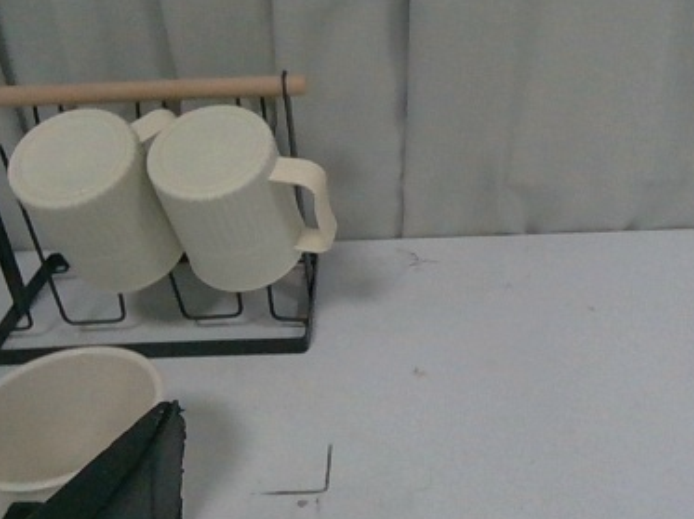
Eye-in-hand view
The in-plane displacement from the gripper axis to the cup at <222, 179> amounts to 0.107 m to the left and 0.111 m down.
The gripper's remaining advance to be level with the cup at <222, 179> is 0.304 m.
